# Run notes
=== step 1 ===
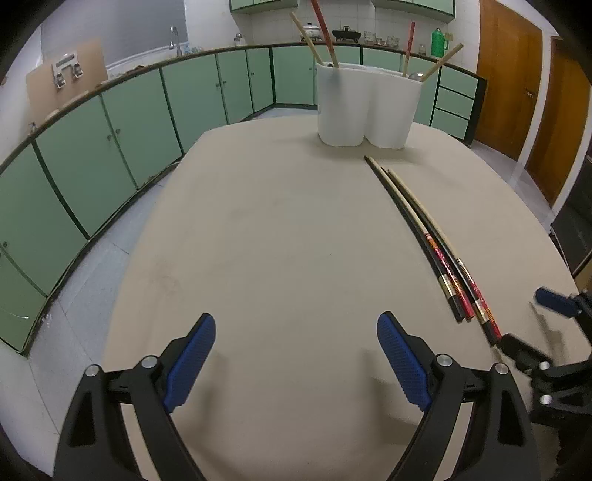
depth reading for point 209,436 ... 0.094m.
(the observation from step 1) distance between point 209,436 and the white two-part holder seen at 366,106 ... 0.382m.
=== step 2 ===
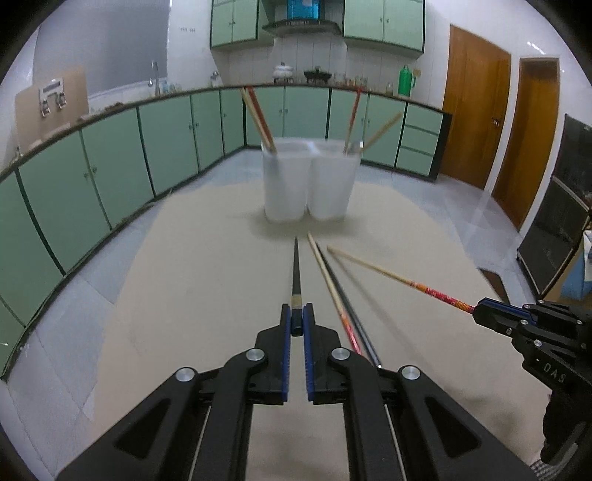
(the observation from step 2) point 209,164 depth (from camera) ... 1.876m.
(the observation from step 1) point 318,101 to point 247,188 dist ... 0.163m.
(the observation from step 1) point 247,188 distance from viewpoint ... 0.242m.
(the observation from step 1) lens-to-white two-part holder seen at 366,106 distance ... 0.256m.
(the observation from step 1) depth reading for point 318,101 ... 0.263m.
